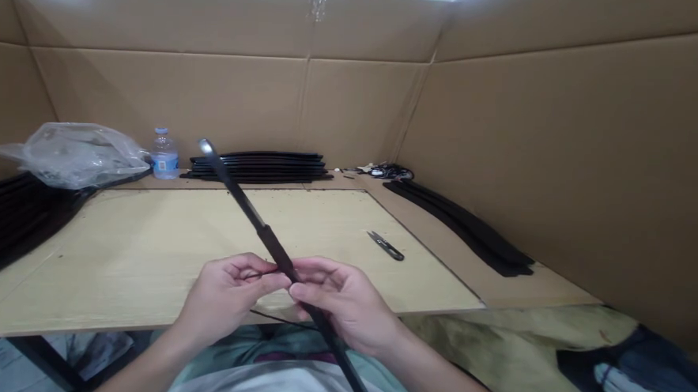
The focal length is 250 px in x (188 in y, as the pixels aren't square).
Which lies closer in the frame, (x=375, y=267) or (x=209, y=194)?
(x=375, y=267)

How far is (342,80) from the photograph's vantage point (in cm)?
71.5

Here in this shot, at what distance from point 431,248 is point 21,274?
69.4 cm

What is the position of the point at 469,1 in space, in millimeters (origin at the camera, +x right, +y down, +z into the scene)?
(289, -646, 675)

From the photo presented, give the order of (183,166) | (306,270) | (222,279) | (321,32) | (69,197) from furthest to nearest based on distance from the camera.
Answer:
(183,166), (321,32), (69,197), (306,270), (222,279)

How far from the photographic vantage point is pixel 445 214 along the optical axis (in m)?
0.703

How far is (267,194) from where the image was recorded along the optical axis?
0.649 metres

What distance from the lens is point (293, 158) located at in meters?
0.757

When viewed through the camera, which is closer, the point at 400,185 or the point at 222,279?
the point at 222,279

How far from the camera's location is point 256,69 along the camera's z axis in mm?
594

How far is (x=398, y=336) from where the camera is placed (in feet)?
0.879

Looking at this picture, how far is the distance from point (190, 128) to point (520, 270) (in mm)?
858

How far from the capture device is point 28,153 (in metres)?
0.308

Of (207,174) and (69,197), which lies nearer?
(69,197)

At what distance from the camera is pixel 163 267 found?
34.6cm

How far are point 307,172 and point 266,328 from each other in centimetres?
52.2

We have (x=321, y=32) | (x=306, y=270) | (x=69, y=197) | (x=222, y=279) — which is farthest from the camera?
(x=321, y=32)

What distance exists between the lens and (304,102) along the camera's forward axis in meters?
0.712

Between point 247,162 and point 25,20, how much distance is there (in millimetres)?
707

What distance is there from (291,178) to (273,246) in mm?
520

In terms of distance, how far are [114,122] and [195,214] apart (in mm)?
490

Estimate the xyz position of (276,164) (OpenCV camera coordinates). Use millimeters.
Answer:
(-219, -127, 734)

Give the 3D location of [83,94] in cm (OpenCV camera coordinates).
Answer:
(-72.0, -37.0, 47.0)
